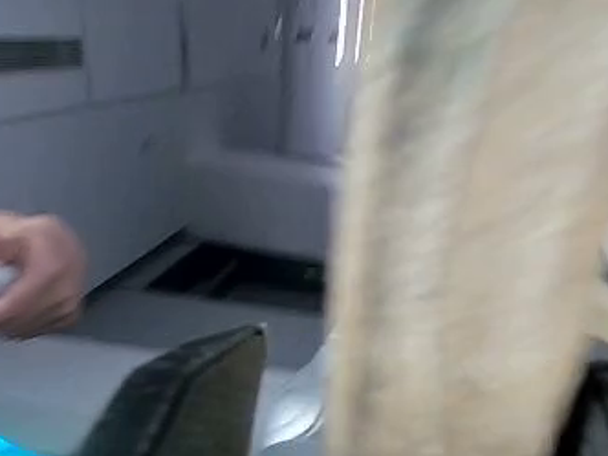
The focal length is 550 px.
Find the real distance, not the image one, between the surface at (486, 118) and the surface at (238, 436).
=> It's about 55 mm.
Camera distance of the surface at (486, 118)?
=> Depth: 61 mm.
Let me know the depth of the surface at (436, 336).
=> 63 mm.
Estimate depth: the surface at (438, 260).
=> It's about 62 mm away.
